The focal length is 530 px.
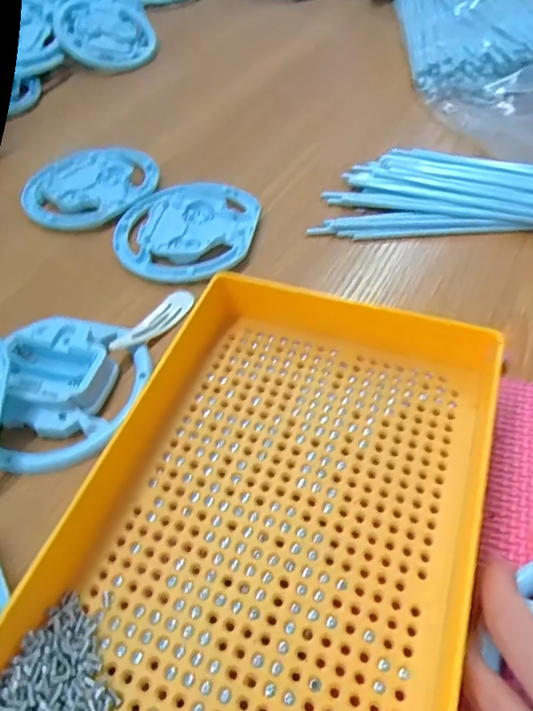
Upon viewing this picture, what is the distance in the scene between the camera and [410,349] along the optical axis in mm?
271

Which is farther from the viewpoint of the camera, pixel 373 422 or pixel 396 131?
pixel 396 131

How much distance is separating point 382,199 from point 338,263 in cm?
6.9

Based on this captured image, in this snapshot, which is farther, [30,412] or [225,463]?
[30,412]

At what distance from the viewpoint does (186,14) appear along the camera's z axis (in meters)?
0.658

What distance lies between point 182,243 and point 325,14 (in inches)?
17.46

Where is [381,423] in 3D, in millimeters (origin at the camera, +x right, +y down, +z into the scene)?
(54, 32, 251)

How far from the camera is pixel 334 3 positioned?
66.4cm

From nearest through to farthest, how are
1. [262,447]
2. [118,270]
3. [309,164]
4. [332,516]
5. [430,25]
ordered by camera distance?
[332,516] → [262,447] → [118,270] → [309,164] → [430,25]

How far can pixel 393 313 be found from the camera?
0.258 metres

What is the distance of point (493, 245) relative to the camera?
36.0 cm

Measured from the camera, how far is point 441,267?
0.350 meters

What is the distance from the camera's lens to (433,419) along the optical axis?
251 millimetres

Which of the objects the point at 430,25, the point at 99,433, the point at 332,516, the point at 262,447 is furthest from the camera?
the point at 430,25

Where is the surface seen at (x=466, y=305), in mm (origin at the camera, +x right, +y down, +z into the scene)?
(123, -31, 326)

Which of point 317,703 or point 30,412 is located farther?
point 30,412

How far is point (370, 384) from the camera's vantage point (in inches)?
10.44

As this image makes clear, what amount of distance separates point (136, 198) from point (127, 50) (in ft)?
0.899

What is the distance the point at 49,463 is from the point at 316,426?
5.28 inches

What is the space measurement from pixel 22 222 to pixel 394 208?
0.901ft

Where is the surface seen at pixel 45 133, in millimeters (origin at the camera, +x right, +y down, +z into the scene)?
(-221, -222, 529)

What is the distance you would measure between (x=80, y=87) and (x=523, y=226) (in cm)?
46.3

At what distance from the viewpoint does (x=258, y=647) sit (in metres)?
0.192
